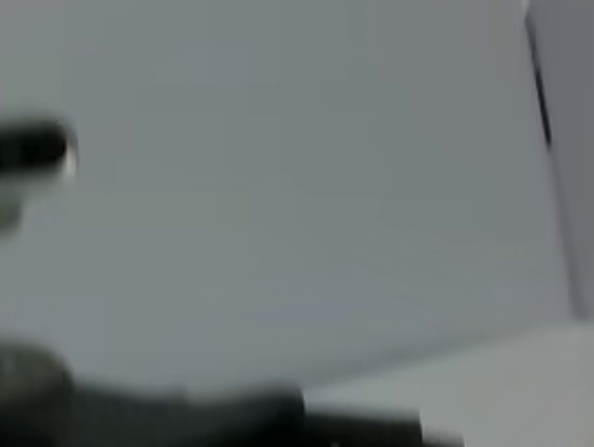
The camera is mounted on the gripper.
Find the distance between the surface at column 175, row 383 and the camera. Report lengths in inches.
36.4 in.

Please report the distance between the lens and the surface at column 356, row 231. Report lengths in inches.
36.9 in.

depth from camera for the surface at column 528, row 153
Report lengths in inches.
37.8 in.

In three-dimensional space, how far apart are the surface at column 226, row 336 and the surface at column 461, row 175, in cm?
19.8 cm.

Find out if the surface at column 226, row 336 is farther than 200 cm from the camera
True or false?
False.

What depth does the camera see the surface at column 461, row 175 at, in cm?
95.0 cm.

